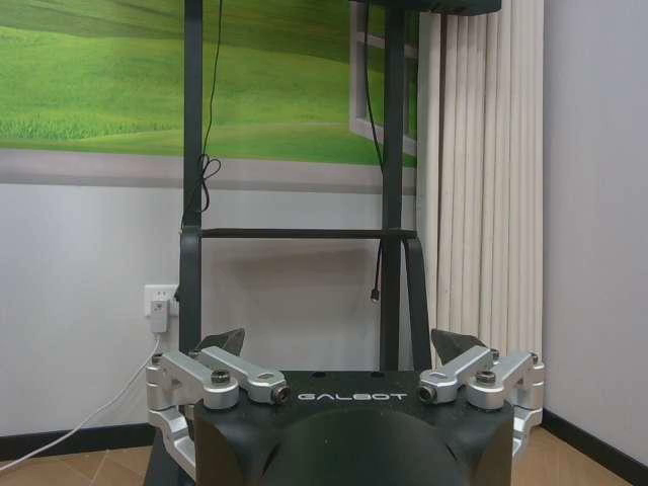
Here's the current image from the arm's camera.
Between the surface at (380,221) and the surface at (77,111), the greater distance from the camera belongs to the surface at (380,221).
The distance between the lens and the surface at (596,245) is 102.0 centimetres.
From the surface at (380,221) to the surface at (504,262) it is 37.1 centimetres.
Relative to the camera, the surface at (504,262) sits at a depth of 112.0 centimetres.
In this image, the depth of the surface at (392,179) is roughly 107.1 centimetres.
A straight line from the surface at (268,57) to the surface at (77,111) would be 51.2 centimetres long.
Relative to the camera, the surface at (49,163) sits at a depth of 97.6 centimetres.
